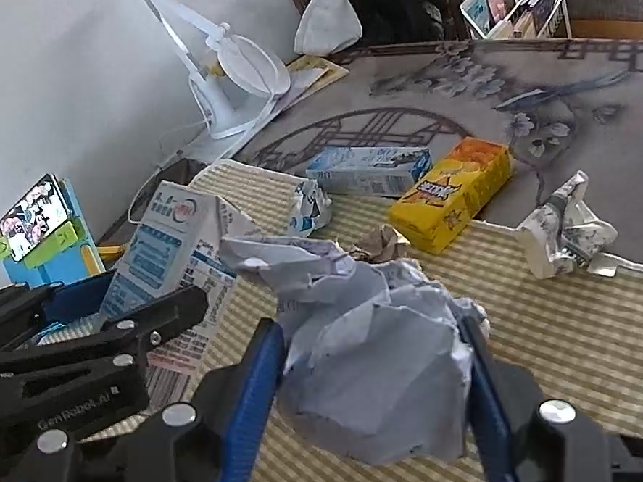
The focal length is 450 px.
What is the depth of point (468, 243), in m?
0.413
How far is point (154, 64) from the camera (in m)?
0.770
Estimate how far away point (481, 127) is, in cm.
54.9
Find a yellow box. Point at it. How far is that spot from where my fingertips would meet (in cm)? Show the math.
Where the fingertips would meet: pixel (371, 338), depth ~ 12.9 cm
Yellow box: pixel (457, 188), depth ~ 41.9 cm
Ahead = object depth - fingertip depth = 41.9 - 12.9 = 29.0 cm
Right of the fingertips ~ 8.4 cm
Down from the fingertips ~ -6.2 cm
Straight-line distance = sqrt(ahead**2 + right**2 + down**2) = sqrt(29.0**2 + 8.4**2 + (-6.2)**2) = 30.8 cm
